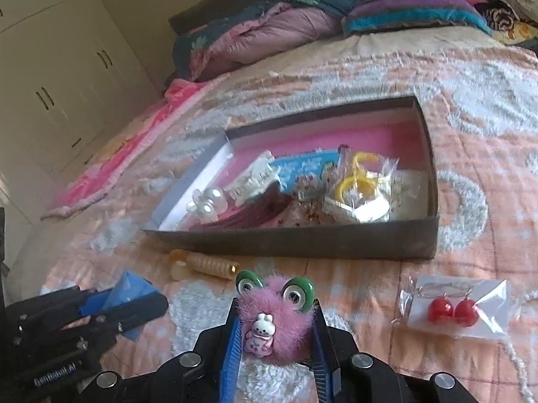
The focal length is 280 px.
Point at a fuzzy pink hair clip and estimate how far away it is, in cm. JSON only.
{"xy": [276, 304], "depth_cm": 10.2}
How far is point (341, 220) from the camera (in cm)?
20.5
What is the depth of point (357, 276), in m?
0.201
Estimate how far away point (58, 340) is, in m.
0.109
